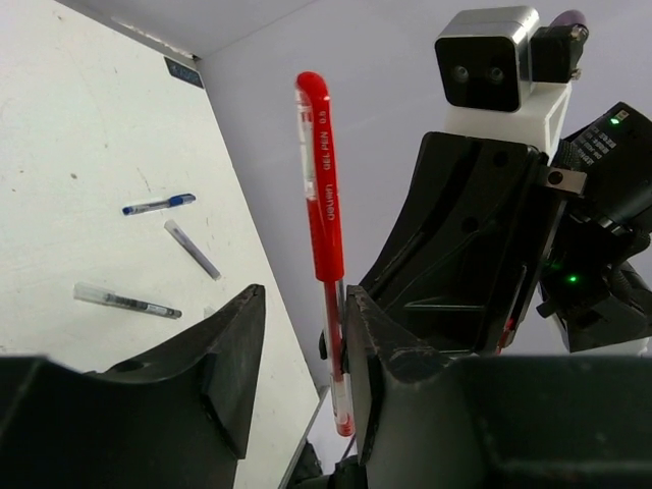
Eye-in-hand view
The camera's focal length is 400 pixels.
The depth of the spot at pixel 430,248 is 0.172 meters.
From where the picture was taken, the spot at pixel 620,180 is about 0.215 meters away.
Measured from the camera, the closer of the spot at pixel 97,126 and the spot at pixel 289,462 is the spot at pixel 97,126.
From the viewpoint of this photo, the spot at pixel 103,103 is 0.485 meters away.
Looking through the camera, the spot at pixel 429,37 is about 0.712 meters away.
Measured from the camera, the spot at pixel 171,321 is 0.483 meters away.
Measured in 3D, the distance from the spot at pixel 430,248 to the spot at pixel 429,37 is 0.677 meters.
